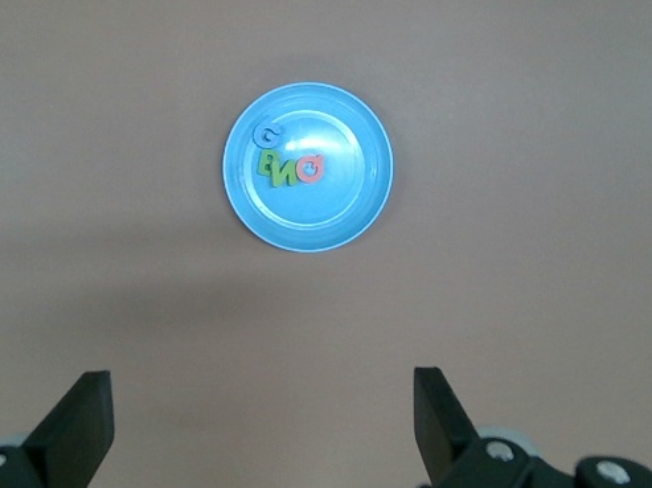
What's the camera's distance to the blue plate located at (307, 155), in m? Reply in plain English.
The blue plate located at (307, 155) is at a depth of 0.613 m.
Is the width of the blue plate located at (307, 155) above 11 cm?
Yes
